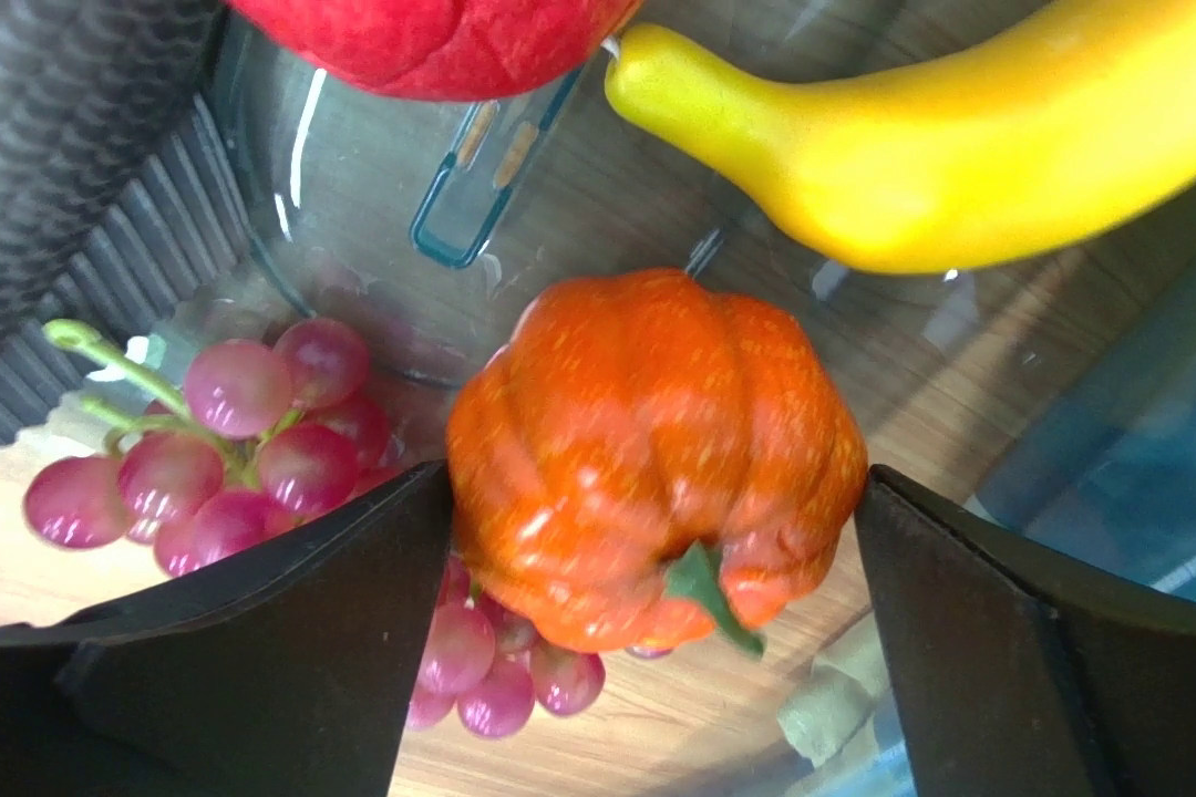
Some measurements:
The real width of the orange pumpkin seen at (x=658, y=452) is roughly 0.076 meters.
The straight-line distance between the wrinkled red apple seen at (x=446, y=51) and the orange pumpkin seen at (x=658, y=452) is 0.063 meters.
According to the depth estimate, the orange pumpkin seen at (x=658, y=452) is 0.114 meters from the camera.
